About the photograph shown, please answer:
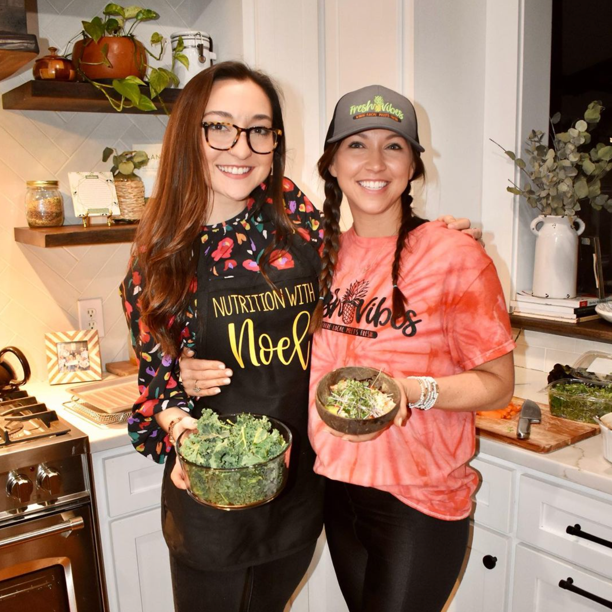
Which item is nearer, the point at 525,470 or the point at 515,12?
the point at 525,470

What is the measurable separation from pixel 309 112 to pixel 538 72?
867 millimetres

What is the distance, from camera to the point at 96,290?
237 centimetres

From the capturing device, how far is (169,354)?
4.50 feet

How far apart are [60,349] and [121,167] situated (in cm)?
68

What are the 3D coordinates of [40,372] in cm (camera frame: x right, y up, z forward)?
(-96, -24, 229)

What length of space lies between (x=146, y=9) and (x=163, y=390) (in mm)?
1502

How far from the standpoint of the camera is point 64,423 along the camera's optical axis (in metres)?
1.82

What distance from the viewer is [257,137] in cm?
135

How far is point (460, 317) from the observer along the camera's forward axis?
1.22m

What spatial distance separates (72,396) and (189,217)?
105 centimetres

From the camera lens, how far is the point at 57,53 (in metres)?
2.12

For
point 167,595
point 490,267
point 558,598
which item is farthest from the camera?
point 167,595

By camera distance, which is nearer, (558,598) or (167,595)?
(558,598)

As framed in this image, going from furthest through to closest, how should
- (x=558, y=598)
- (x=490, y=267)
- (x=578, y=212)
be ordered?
(x=578, y=212), (x=558, y=598), (x=490, y=267)

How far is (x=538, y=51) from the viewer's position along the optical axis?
230 cm

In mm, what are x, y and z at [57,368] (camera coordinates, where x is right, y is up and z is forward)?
(-876, -222, 2246)

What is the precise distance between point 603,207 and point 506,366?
1331mm

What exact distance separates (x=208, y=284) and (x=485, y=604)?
49.1 inches

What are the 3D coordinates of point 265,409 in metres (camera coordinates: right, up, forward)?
(-0.09, -0.22, 1.33)

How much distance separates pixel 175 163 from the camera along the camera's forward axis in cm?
133

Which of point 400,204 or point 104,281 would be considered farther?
point 104,281

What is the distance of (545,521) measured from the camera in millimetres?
1634
